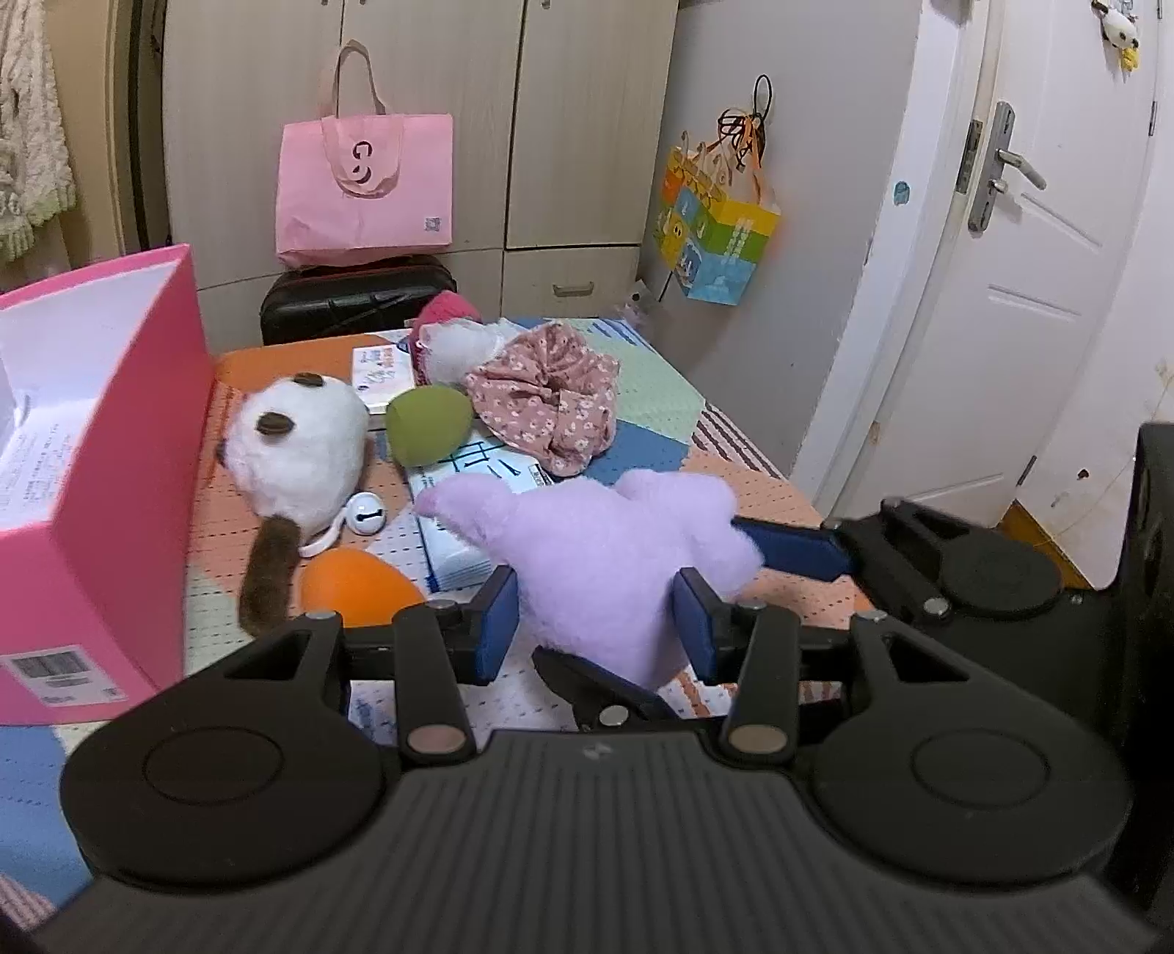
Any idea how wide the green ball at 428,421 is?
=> Approx. 4.7 cm.
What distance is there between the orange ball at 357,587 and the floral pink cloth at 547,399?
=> Approx. 15.3 cm.
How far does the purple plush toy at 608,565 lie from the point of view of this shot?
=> Approx. 15.2 cm.
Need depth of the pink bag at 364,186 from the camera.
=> Approx. 79.9 cm.
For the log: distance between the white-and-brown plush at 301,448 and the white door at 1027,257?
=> Approx. 109.8 cm.
